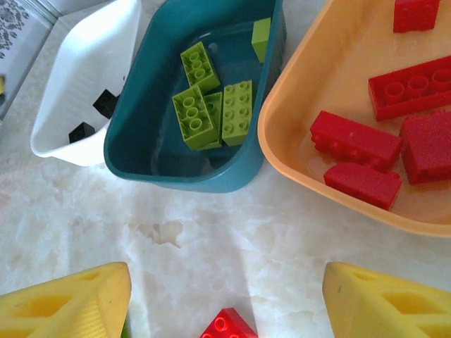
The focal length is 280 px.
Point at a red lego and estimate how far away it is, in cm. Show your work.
Pixel: (351, 141)
Opposite edges: (310, 128), (397, 158)
Size in pixels = √((397 - 310)² + (158 - 128)²) = 92 px
True size ≈ 6.7 cm
Depth = focal length · true size / size in pixels = 280 · 6.7 / 92 = 20.4 cm
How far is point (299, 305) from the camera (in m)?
0.21
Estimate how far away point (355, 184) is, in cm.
19.4
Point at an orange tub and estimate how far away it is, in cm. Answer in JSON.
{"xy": [349, 46], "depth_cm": 26.6}
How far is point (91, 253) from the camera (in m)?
0.33
